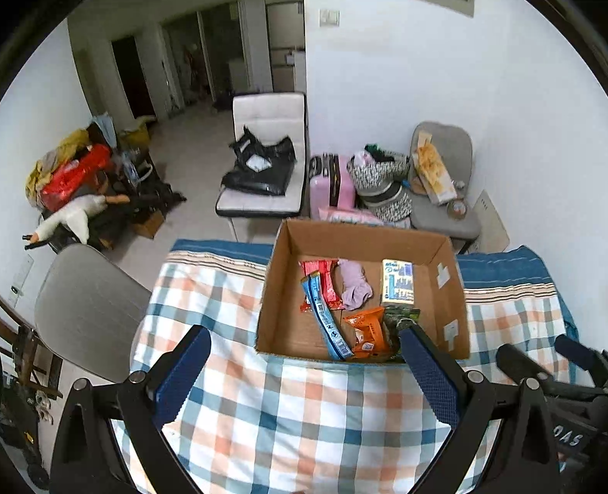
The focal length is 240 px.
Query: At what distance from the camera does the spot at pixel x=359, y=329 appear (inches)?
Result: 15.3 inches
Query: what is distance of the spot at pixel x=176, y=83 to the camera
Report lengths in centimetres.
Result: 313.4 centimetres
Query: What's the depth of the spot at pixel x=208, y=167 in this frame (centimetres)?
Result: 212.6 centimetres
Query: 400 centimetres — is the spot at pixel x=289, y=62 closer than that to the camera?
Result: yes
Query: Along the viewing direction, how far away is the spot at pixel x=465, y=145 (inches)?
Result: 38.4 inches
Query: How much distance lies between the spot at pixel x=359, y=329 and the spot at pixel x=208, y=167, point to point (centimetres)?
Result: 223.4 centimetres
